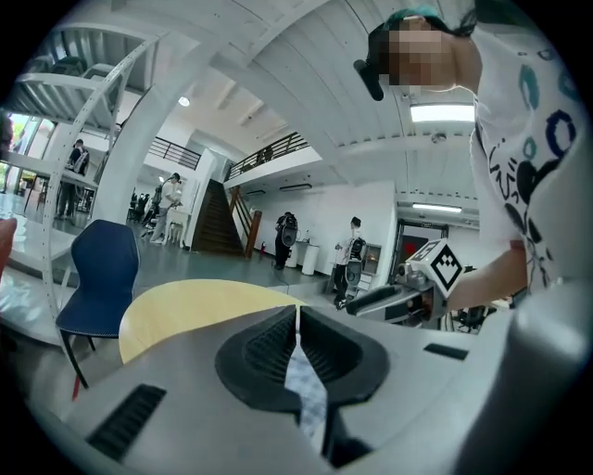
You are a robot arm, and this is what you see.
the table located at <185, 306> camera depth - 0.32 m
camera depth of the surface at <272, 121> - 5.26 m
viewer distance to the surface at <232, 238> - 3.69 m
